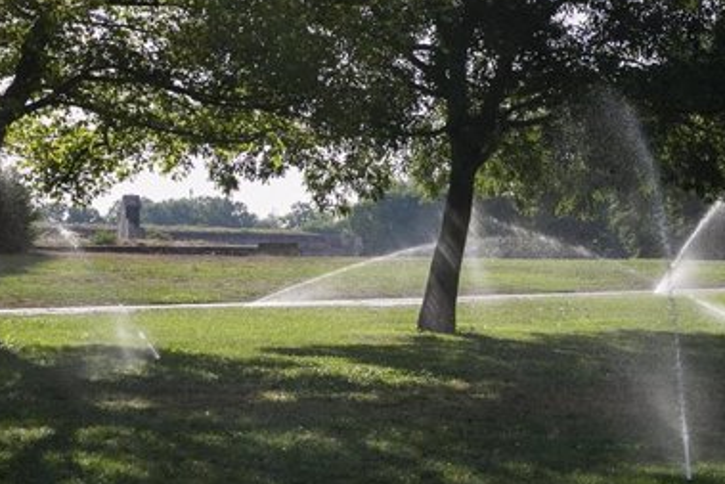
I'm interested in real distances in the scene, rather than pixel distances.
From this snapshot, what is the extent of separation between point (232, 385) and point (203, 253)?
35759mm

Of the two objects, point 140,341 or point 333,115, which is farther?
point 140,341

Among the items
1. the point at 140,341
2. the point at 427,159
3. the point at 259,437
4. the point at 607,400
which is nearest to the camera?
the point at 259,437

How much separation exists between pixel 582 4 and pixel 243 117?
5.90 m

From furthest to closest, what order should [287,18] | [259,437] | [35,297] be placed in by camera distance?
[35,297] → [287,18] → [259,437]

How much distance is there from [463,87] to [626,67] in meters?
2.77

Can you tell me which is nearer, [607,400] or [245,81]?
[607,400]

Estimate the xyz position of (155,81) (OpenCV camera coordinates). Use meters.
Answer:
(-2.95, -2.31, 18.34)

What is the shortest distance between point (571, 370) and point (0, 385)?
691cm

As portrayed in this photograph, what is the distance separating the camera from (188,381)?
14.7 metres

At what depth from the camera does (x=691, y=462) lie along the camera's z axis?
9.96m

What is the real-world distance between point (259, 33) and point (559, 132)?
770cm

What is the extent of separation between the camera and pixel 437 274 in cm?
2354

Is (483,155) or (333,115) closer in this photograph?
(333,115)

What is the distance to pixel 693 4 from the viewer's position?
67.7ft

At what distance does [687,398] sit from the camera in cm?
1356

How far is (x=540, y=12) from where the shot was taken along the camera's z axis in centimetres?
2018

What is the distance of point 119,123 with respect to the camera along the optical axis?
64.4 feet

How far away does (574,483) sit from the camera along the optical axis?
9272 mm

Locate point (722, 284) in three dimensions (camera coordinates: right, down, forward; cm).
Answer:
(1148, 135, 3946)

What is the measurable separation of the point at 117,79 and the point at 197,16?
1682mm

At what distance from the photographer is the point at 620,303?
32.0 metres

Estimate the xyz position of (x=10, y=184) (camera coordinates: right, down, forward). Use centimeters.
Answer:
(-641, -105, 2366)
